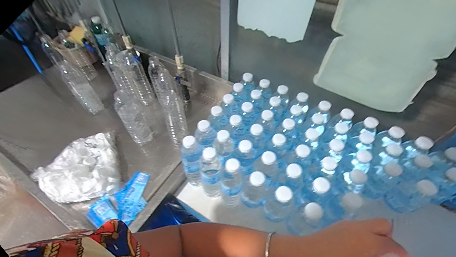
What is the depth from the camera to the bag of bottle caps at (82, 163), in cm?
57.4
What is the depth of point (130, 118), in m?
0.576
